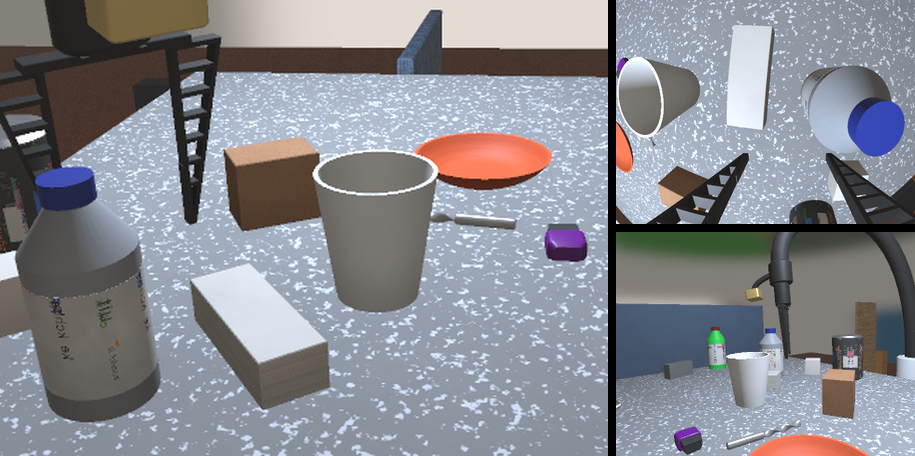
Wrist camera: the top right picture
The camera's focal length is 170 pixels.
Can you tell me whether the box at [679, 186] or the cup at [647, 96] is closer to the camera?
The cup, by the look of it.
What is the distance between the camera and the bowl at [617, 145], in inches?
The bowl at [617, 145] sits about 11.0 inches away.
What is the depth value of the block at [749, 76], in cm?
About 17.5 centimetres.
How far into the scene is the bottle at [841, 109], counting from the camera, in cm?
Close to 9.0 centimetres.
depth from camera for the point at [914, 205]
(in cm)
It's 83.6 centimetres away.
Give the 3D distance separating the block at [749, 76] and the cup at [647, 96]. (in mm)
That's roughly 141 millimetres.
